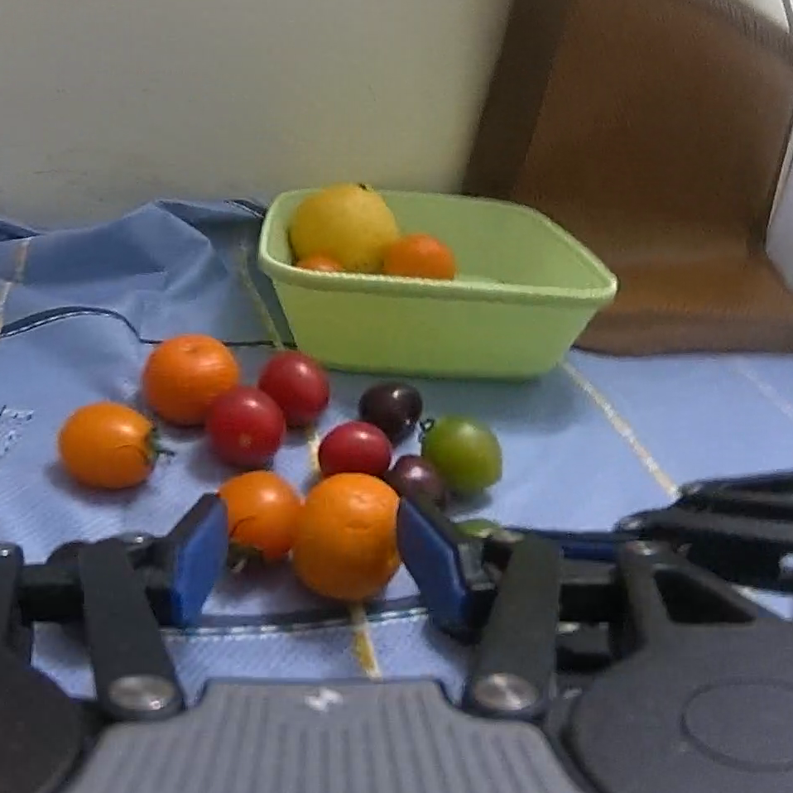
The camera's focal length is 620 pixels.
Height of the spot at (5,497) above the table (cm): 0.0
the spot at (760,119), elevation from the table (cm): 16.7
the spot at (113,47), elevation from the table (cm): 13.0
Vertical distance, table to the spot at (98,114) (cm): 8.8
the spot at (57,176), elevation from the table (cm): 4.9
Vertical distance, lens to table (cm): 15.2
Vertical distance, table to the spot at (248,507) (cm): 2.2
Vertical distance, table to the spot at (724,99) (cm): 17.1
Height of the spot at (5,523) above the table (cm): 0.0
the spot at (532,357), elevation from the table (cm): 1.8
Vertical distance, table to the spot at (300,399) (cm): 1.6
